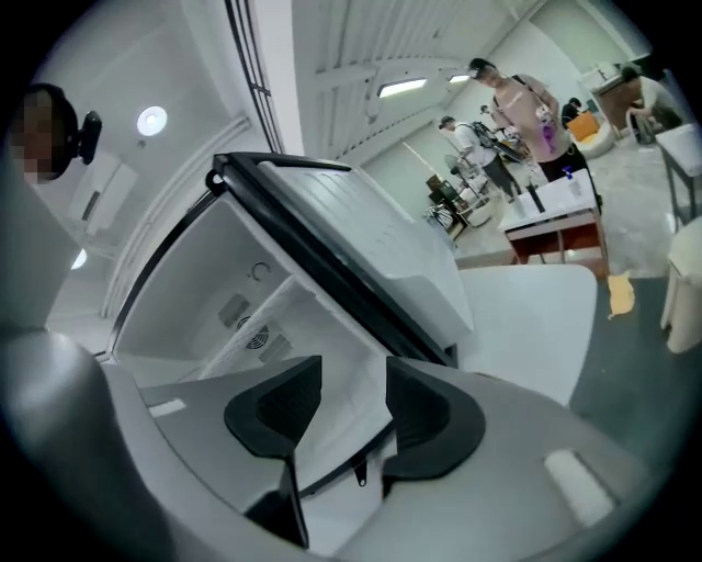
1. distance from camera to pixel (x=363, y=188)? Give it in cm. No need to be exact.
43 centimeters
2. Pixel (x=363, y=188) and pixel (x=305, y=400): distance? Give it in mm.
478 millimeters
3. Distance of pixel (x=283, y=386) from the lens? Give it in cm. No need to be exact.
7 centimeters
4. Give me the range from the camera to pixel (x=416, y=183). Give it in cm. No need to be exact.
342 centimeters
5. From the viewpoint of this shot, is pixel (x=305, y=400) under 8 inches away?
Yes
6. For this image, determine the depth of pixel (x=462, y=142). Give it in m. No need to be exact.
1.85 meters
